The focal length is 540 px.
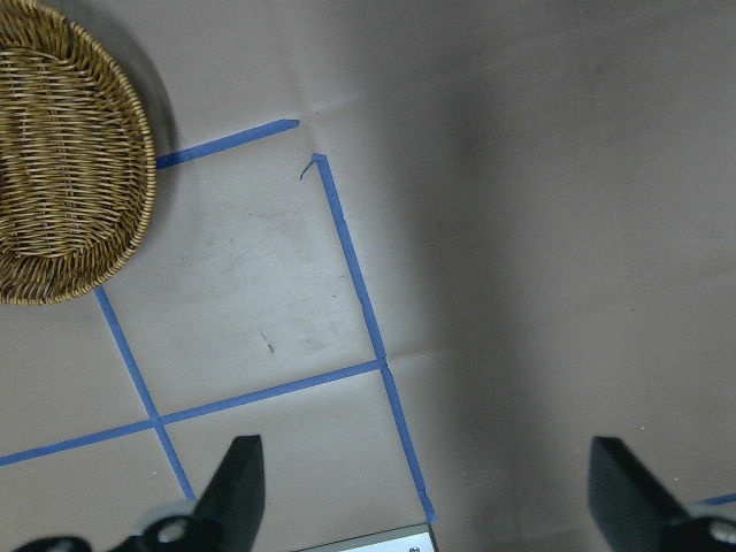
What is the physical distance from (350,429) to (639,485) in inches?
18.16

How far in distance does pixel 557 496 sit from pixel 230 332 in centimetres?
38.3

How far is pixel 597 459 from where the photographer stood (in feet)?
0.442

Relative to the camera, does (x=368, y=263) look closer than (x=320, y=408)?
Yes

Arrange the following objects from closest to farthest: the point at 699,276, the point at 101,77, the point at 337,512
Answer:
the point at 101,77, the point at 699,276, the point at 337,512

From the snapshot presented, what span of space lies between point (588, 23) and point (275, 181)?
0.959ft

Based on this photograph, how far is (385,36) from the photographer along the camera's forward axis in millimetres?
441

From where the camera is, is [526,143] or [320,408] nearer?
[526,143]

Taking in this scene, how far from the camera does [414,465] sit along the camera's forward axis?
564 mm

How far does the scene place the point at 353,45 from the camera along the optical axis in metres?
0.443

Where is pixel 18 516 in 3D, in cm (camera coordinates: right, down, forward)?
(-39.8, 26.8, 59.0)

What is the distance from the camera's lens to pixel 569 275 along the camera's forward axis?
1.645ft

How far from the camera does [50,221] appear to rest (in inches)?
19.08

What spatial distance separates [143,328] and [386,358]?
239mm

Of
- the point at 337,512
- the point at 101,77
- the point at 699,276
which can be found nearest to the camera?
the point at 101,77

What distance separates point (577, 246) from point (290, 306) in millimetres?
274

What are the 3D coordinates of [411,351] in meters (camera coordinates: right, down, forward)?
(0.032, 0.074, 0.526)

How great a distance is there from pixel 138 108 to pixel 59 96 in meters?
0.090

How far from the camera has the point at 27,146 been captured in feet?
1.532

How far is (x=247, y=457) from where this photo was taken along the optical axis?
0.129 metres

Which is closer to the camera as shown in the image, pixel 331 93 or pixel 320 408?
pixel 331 93

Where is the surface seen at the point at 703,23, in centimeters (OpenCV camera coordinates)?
(26.6, -20.6, 43.6)

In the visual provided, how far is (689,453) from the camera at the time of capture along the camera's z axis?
21.88 inches
